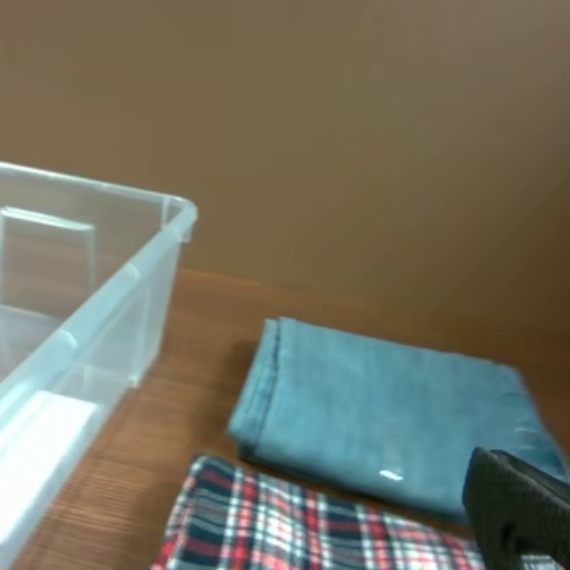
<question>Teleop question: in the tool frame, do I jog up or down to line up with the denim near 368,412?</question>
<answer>down</answer>
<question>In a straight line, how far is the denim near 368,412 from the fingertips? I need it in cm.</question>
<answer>30.1 cm</answer>
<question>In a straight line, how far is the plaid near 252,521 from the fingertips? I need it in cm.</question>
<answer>19.5 cm</answer>
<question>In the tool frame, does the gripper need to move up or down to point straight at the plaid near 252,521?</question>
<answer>down</answer>
